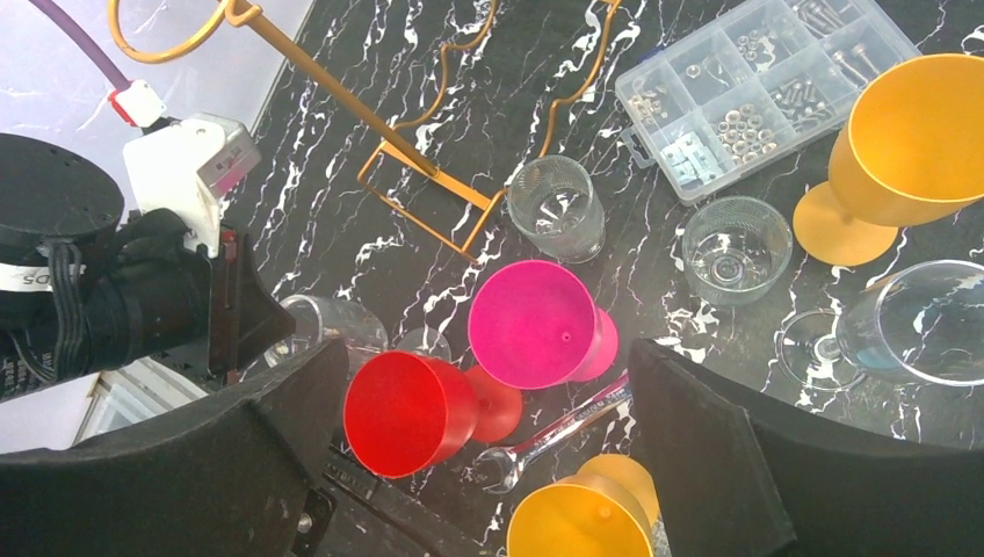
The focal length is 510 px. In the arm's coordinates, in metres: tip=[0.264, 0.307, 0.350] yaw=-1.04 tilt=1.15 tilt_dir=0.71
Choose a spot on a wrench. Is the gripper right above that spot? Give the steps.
Wrench: pixel (514, 457)
Going straight down, the gripper lands at: (624, 386)
Gap right in the picture ≈ -0.106 m
Gap up in the picture ≈ -0.063 m
Picture right, in the arm's axes = (cos(yaw), sin(yaw)) = (cos(-1.04), sin(-1.04)) = (0.506, -0.862)
Picture up, in the arm's axes = (-sin(yaw), cos(yaw)) = (0.862, 0.506)
Move = gap right × picture right + gap up × picture up = -0.106 × (0.506, -0.862) + (-0.063) × (0.862, 0.506) = (-0.108, 0.059) m
Goal = tip + move = (0.264, 0.307) + (-0.108, 0.059) = (0.156, 0.366) m
Length of the move = √((-0.108)² + 0.059²) = 0.123 m
Lined up (within 0.02 m)? 0.123 ≥ 0.02, so no
